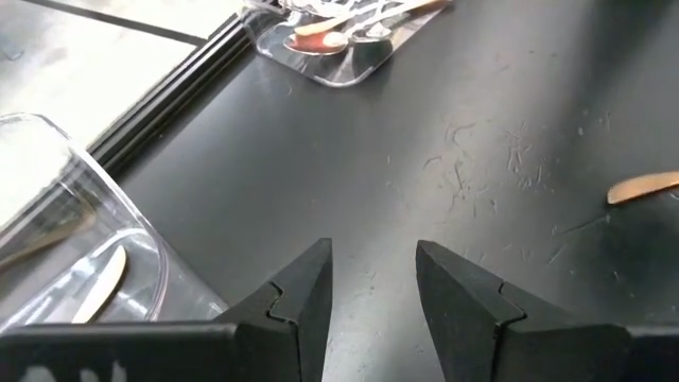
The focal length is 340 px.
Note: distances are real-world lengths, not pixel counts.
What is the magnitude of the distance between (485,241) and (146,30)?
248.6 cm

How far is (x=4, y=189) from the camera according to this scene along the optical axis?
0.28 metres

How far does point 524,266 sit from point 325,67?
0.24 metres

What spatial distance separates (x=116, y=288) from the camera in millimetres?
238

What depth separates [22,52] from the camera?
2.14m

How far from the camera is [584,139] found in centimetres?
25.5

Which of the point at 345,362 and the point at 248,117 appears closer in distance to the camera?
the point at 345,362

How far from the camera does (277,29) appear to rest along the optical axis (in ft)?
1.19

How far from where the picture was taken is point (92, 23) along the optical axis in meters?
2.22

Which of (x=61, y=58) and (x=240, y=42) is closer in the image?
(x=240, y=42)

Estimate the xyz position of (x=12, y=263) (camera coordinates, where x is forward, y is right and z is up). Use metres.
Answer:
(0.260, -0.253, -0.053)

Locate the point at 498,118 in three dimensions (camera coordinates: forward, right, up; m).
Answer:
(0.277, 0.126, 0.061)

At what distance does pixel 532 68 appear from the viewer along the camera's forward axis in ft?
0.99

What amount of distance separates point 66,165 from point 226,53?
0.18 meters

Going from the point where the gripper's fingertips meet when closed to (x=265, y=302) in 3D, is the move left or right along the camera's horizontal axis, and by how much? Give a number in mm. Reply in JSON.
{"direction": "left", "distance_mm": 25}

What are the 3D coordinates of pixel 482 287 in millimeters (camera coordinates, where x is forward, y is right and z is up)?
(72, 29, -20)

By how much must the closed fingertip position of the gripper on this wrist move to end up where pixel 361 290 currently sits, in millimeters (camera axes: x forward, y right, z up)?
(107, 2, -42)

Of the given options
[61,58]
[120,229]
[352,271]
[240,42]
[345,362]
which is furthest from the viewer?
[61,58]

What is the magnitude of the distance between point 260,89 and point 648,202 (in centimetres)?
32.2

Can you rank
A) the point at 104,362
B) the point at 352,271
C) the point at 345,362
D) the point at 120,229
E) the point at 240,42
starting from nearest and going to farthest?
the point at 104,362
the point at 345,362
the point at 352,271
the point at 120,229
the point at 240,42

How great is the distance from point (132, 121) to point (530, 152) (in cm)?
34.1

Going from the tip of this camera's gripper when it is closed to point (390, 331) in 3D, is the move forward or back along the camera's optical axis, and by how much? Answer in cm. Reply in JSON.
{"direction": "forward", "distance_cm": 9.1}

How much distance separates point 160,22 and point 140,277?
238.8 centimetres

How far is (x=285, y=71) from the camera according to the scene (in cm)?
34.6

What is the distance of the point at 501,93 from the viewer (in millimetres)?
291

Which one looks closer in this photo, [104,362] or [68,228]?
[104,362]

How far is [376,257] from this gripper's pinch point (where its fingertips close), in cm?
12.0
